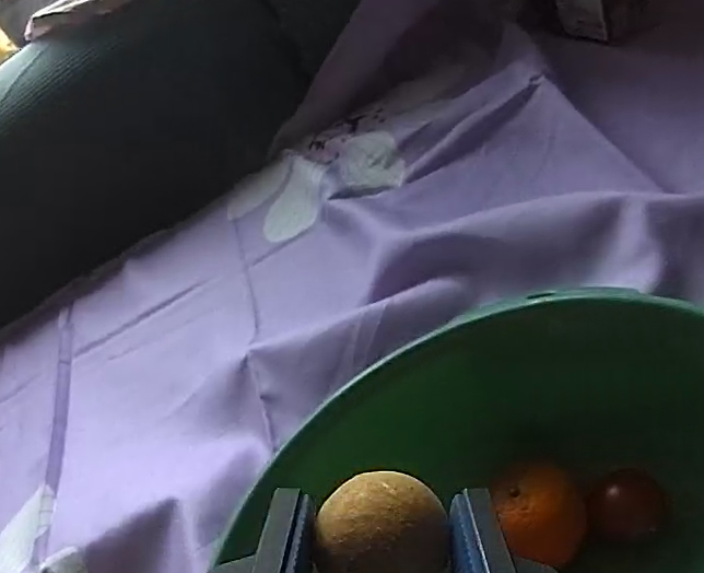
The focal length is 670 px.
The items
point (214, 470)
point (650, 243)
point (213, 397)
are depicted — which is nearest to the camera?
point (650, 243)

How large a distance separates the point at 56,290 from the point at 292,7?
347 mm

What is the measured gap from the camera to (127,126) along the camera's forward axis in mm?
585

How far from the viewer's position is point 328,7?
569 mm

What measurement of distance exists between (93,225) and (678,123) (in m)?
0.500

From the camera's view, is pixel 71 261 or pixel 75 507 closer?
pixel 75 507

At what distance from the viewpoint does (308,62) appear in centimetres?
59.8

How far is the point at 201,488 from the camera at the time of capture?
1.015 ft

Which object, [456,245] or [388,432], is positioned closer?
[388,432]

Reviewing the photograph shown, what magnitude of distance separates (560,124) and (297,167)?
0.680ft

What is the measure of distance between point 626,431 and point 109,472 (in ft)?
0.947

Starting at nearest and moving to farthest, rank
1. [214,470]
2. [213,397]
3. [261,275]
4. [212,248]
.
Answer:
[214,470], [213,397], [261,275], [212,248]

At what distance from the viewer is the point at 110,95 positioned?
1.893ft

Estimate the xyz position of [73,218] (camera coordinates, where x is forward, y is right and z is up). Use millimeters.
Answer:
(599, -262, 67)

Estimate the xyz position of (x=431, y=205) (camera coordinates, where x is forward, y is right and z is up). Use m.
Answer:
(0.417, 0.049, 0.051)

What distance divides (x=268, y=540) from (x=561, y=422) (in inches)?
6.36

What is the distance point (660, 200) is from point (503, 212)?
0.083 m

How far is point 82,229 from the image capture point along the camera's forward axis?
23.70 inches

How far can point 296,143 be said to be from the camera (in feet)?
1.928

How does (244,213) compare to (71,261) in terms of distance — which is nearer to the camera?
(244,213)

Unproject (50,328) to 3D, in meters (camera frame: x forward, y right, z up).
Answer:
(0.559, -0.268, -0.034)

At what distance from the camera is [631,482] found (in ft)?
0.703

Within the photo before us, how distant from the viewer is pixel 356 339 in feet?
1.143
